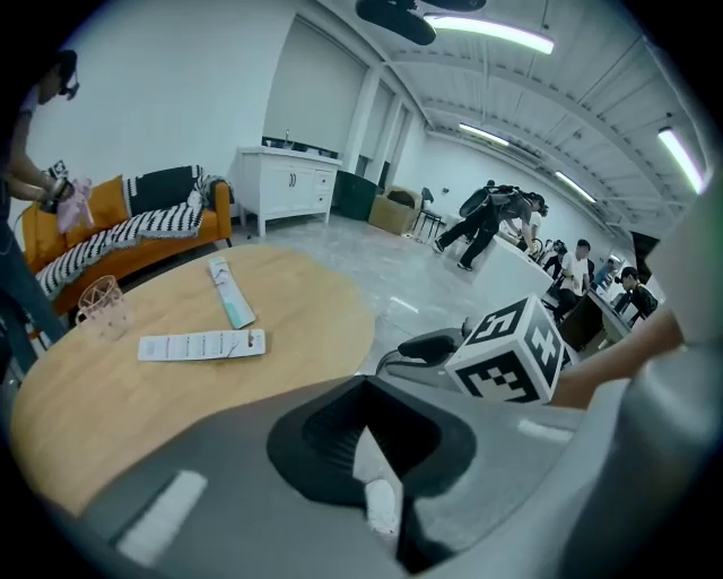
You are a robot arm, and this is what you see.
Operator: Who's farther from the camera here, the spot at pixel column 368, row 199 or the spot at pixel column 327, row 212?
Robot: The spot at pixel column 368, row 199.
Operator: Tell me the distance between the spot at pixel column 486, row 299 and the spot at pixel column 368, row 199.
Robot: Looks like 2.10 metres.
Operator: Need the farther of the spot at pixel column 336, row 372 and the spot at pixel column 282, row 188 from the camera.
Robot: The spot at pixel column 282, row 188 is more distant.
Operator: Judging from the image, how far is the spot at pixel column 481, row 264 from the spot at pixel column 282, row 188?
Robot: 2.29 metres
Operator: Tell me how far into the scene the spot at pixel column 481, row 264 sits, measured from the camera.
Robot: 1.80 metres from the camera.
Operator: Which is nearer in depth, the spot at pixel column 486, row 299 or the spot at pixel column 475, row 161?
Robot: That's the spot at pixel column 486, row 299.
